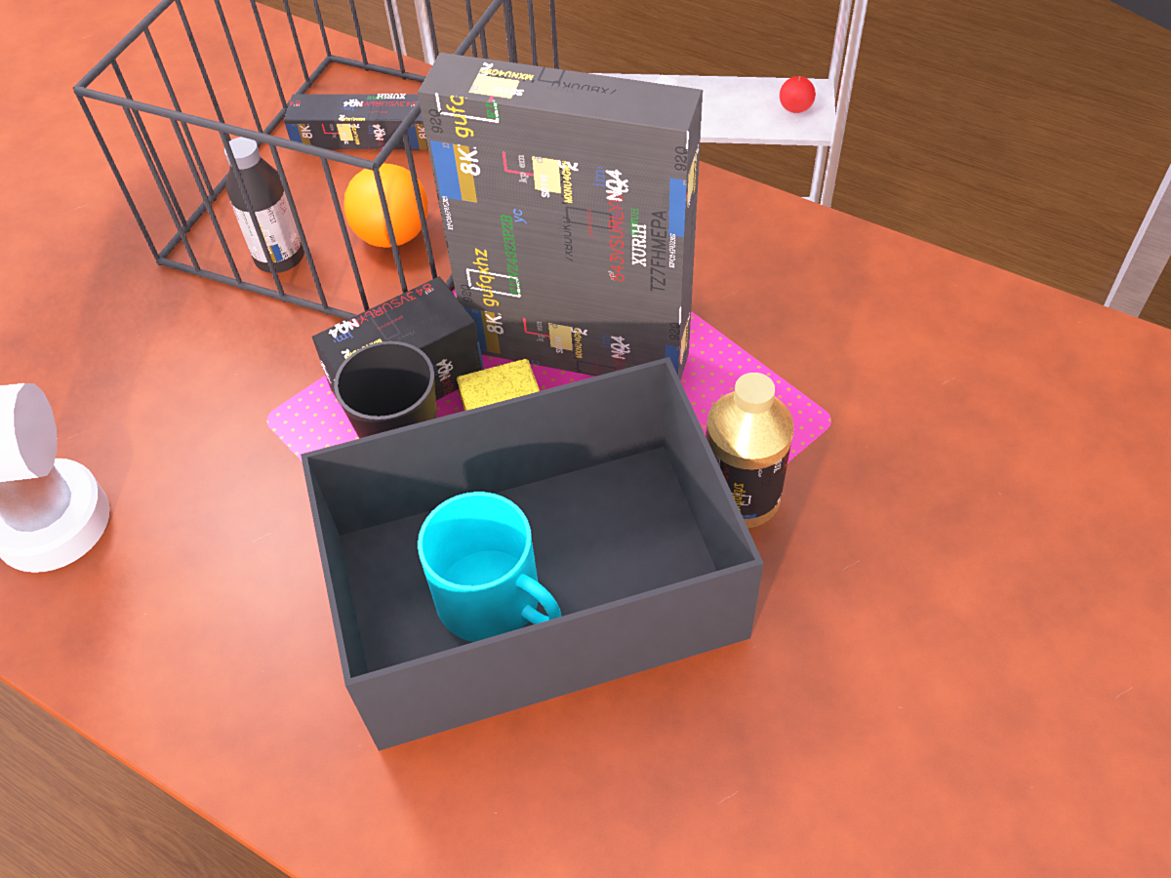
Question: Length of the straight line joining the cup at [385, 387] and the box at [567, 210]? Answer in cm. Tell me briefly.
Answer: Close to 22.4 cm.

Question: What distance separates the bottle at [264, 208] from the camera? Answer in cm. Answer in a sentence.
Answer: It's 109.4 cm away.

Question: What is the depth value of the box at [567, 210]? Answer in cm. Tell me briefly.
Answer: Estimated at 90.3 cm.

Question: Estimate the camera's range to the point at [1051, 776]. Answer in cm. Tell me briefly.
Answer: Somewhere near 83.2 cm.

